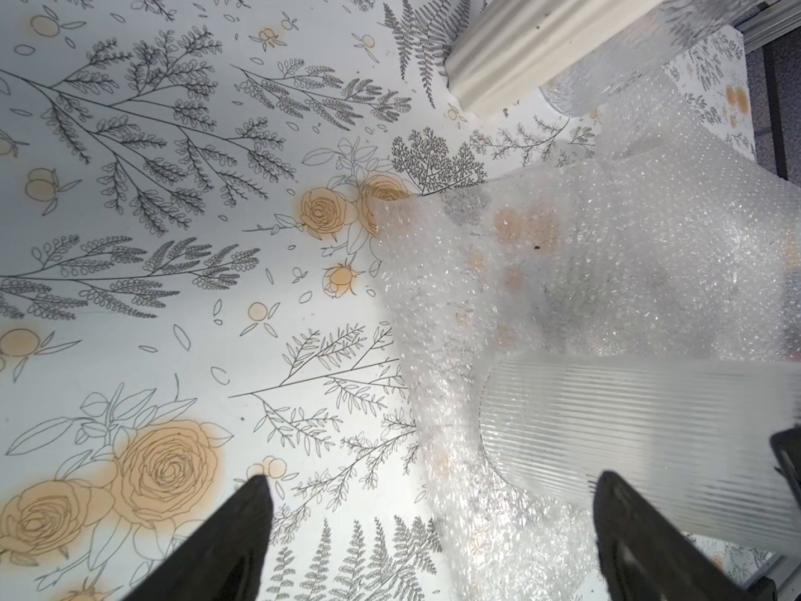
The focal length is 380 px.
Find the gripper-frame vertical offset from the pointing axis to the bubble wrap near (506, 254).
1.2 inches down

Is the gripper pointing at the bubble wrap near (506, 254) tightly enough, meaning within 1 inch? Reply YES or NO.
NO

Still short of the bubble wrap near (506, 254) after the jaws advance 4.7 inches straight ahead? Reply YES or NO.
YES

